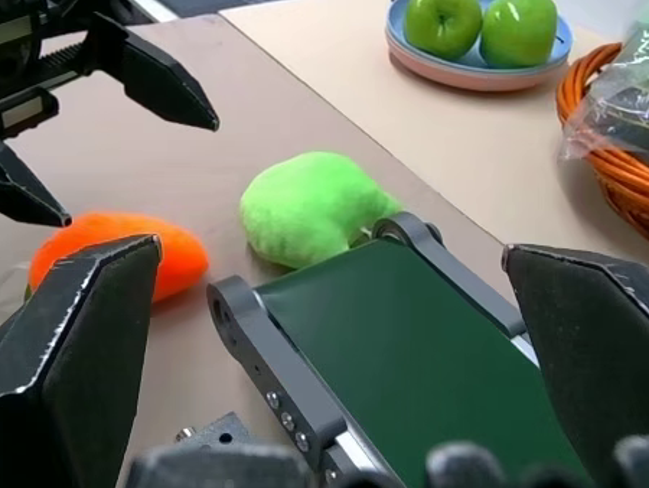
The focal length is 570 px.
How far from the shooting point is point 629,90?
36.9 cm

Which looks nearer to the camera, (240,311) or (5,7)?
(5,7)

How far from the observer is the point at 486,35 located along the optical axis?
552 millimetres

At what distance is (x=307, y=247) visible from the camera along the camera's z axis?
34.1 centimetres

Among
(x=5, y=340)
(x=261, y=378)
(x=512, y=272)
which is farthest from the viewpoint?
(x=261, y=378)

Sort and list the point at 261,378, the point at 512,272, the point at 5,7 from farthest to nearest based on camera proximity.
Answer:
1. the point at 261,378
2. the point at 5,7
3. the point at 512,272

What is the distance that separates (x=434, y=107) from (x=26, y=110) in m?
0.390

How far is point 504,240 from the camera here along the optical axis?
389mm

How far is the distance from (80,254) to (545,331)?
0.073 m

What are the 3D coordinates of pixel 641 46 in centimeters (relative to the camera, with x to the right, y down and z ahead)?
(20.4, -12.7, 37.2)

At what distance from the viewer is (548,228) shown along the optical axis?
40.0 cm

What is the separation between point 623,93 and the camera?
0.370m

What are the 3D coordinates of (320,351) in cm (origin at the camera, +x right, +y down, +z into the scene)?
(-0.2, 4.5, 24.4)

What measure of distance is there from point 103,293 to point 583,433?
0.228 feet

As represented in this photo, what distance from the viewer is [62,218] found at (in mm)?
176

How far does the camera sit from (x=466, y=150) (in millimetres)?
480

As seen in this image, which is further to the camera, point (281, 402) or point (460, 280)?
point (460, 280)

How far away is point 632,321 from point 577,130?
1.126ft

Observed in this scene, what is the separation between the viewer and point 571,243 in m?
0.389

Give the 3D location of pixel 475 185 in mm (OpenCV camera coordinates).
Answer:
(115, -45, 441)

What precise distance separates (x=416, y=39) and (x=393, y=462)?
1.515 feet

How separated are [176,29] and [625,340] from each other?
0.671 metres

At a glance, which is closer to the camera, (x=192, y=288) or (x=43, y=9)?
(x=43, y=9)
